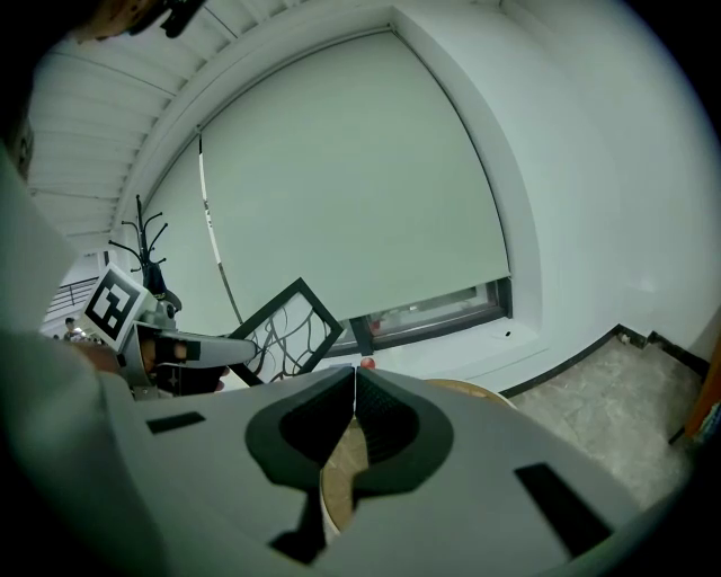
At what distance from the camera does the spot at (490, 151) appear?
54.9 centimeters.
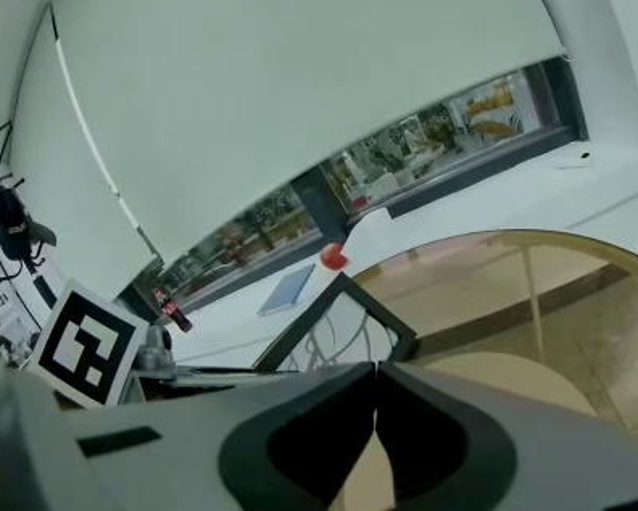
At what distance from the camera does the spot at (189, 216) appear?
92.9 centimeters.
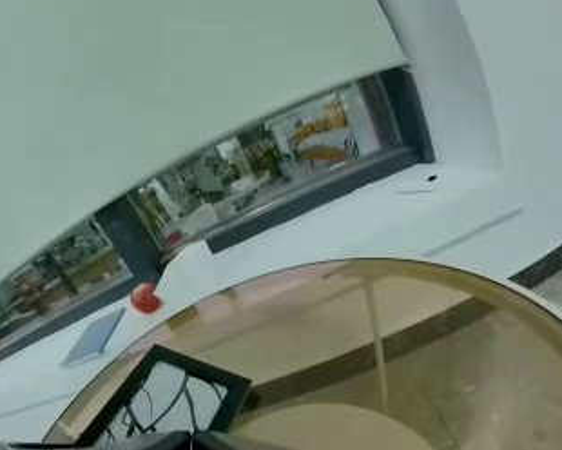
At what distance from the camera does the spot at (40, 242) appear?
58.5 centimeters.
